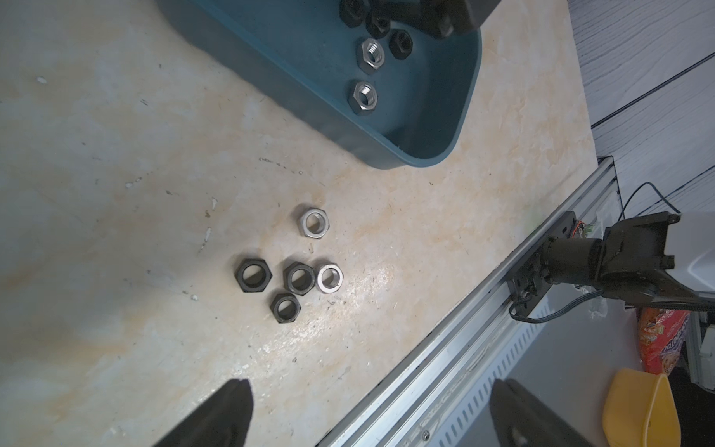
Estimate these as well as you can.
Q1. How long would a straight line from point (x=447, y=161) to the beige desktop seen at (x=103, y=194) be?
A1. 30.4cm

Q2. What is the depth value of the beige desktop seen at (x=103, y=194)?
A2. 16.6cm

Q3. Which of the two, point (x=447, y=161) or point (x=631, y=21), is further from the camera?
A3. point (x=631, y=21)

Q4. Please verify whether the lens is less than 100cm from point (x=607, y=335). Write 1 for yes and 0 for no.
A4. 1

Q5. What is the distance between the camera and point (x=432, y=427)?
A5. 28.2cm

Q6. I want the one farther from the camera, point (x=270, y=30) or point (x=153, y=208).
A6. point (x=270, y=30)

